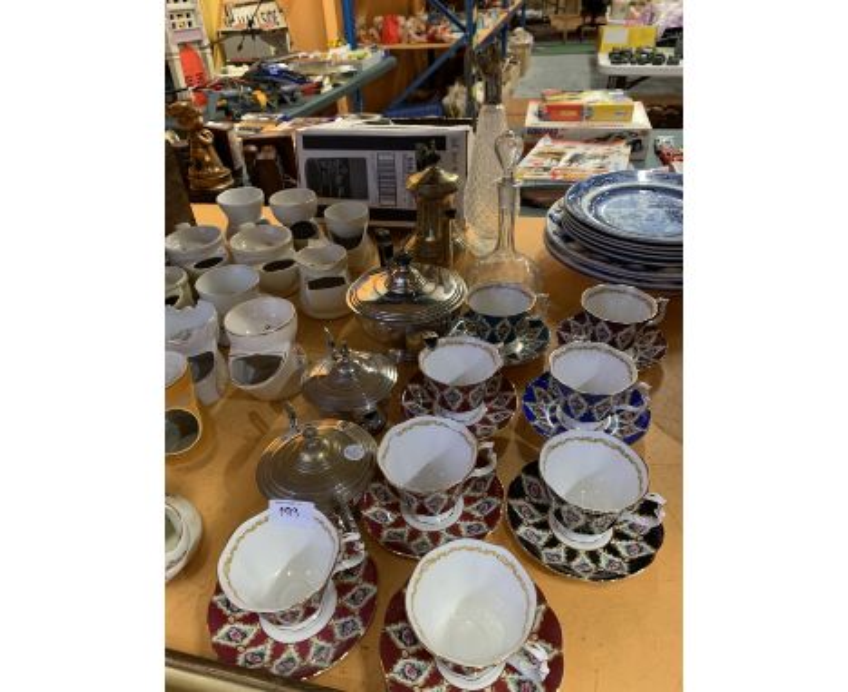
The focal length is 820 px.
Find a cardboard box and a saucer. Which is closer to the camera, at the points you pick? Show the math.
Cardboard box: pixel (375, 163), depth ≈ 119.8 cm
Saucer: pixel (305, 653), depth ≈ 66.6 cm
Depths: 66.6 < 119.8
Closer to the camera: saucer
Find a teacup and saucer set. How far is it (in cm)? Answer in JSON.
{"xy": [290, 596], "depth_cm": 69.7}
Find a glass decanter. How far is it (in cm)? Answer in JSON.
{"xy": [484, 160], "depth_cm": 113.6}
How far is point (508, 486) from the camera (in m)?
0.800
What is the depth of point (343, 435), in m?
0.820
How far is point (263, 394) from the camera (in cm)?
92.0
